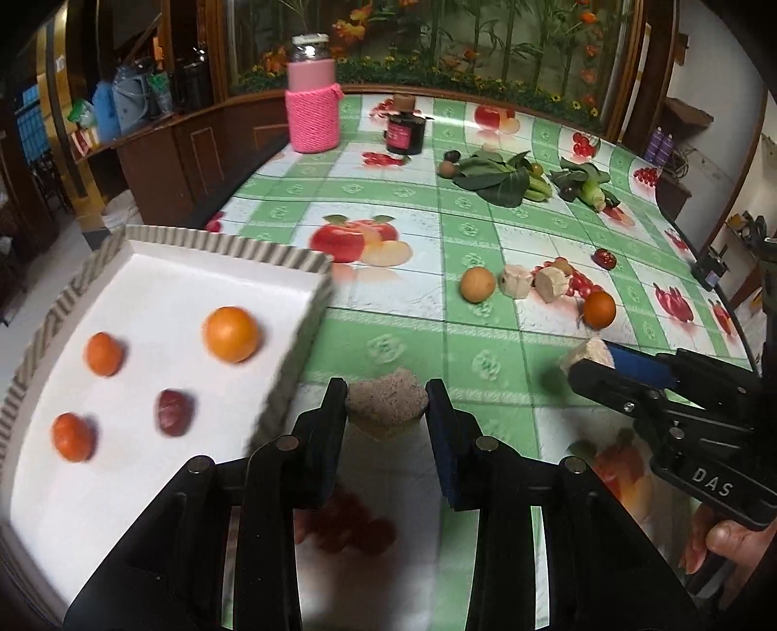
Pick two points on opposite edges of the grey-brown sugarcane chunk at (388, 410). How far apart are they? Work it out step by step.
Physical size: about 2.4 cm
Edges: (379, 378), (396, 435)
Apparent size = sqrt((396 - 379)^2 + (435 - 378)^2) = 59 px
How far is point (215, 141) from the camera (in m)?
1.025
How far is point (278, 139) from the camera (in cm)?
42.9
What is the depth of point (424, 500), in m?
0.133
